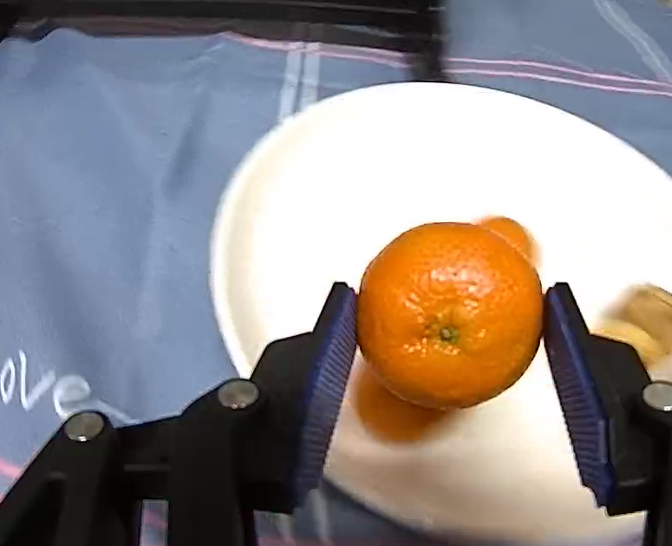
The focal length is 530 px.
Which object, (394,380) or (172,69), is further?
(172,69)

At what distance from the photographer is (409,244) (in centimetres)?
11.9

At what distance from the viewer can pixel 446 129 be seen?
29.1cm

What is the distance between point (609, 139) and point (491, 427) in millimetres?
193

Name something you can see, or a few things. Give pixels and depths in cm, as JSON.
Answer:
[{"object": "blue striped cloth", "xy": [41, 162], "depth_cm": 26.5}, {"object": "white plate", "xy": [309, 171], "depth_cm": 25.9}]

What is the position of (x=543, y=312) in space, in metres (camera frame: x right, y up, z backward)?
(0.047, -0.010, -0.116)

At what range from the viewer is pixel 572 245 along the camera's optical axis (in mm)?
264

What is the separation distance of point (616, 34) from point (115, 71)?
435mm

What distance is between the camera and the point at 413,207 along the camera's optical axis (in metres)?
0.269

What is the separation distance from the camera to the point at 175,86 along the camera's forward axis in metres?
0.313

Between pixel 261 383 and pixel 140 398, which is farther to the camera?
pixel 140 398

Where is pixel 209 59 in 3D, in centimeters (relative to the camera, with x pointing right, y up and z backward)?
(-9.0, 13.8, -33.4)

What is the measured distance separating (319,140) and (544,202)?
0.129m

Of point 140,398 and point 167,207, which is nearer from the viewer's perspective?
point 140,398

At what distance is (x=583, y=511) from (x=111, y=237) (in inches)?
9.11

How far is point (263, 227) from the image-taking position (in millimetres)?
234

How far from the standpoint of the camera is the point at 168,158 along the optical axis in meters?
0.271

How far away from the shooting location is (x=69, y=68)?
1.024 ft
